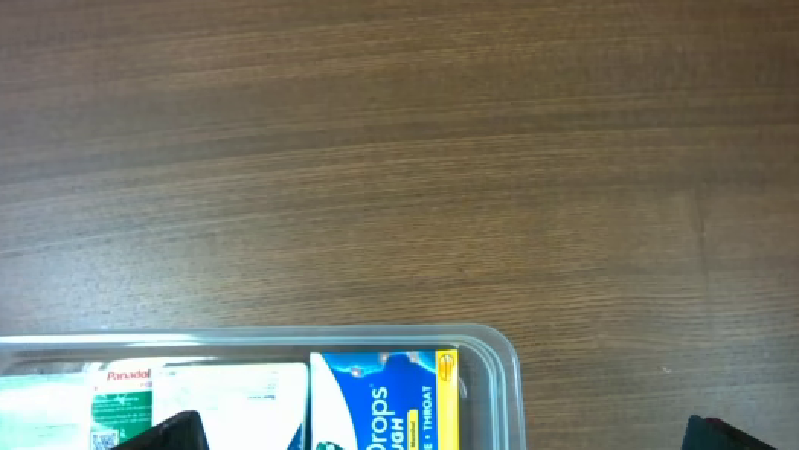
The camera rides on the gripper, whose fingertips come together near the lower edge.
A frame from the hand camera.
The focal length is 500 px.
> State the distance between the gripper fingertips and the container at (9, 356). Answer in millimeters.
~342 mm.
